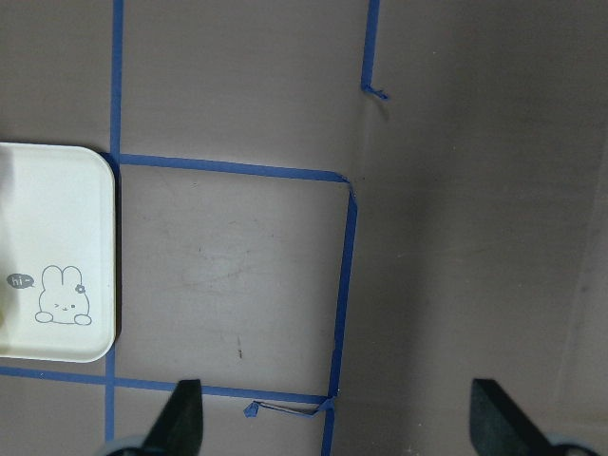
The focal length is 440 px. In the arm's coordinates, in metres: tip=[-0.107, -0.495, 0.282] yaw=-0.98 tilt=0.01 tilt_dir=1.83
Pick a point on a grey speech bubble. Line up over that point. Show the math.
Grey speech bubble: at (17, 280)
Where the gripper would land: (323, 255)
Error right in the picture ≈ -0.318 m
Error up in the picture ≈ -0.019 m
Picture right, in the arm's axes = (cos(yaw), sin(yaw)) = (cos(-0.98), sin(-0.98)) = (0.557, -0.830)
Picture up, in the arm's axes = (-sin(yaw), cos(yaw)) = (0.830, 0.557)
Move = error right × picture right + error up × picture up = -0.318 × (0.557, -0.830) + (-0.019) × (0.830, 0.557) = (-0.193, 0.253) m
New position = tip + move = (-0.107, -0.495) + (-0.193, 0.253) = (-0.300, -0.242) m
Distance to move = √((-0.193)² + 0.253²) = 0.318 m
Already lined up (within 0.02 m)? 0.318 ≥ 0.02, so no
